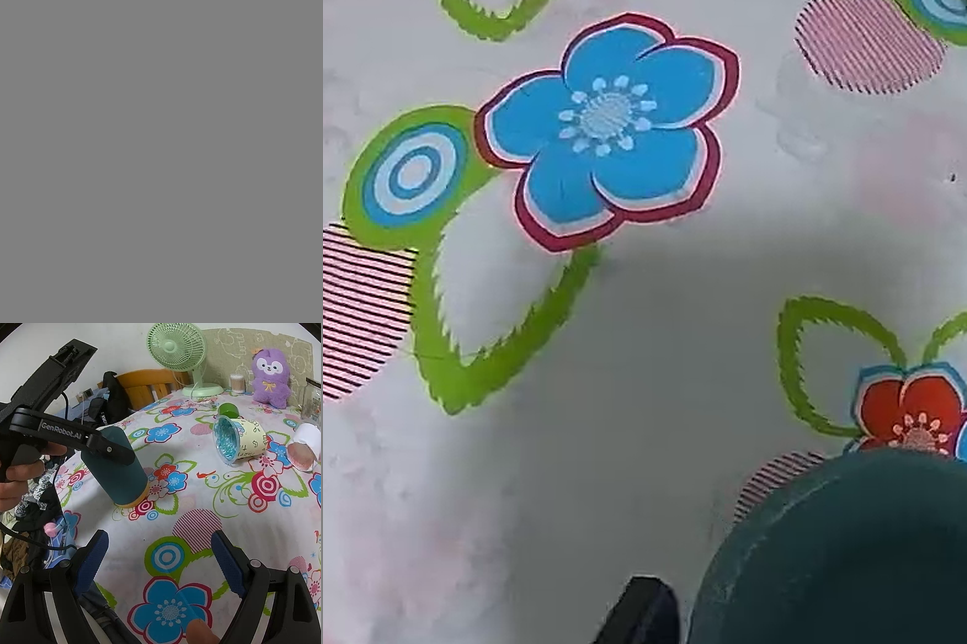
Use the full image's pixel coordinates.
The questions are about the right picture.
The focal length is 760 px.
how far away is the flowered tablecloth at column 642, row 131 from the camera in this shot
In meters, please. 0.237 m
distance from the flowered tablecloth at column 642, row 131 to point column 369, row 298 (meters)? 0.099 m
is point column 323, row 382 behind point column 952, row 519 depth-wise yes
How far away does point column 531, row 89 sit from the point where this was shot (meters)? 0.251 m
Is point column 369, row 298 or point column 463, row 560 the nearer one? point column 463, row 560
